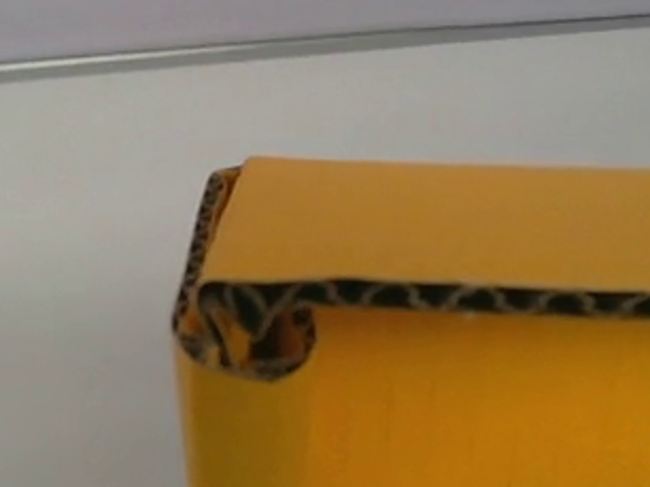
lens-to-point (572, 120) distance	52.0 centimeters
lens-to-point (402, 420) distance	12.4 centimeters
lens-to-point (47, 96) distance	44.8 centimeters
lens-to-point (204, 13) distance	52.0 centimeters
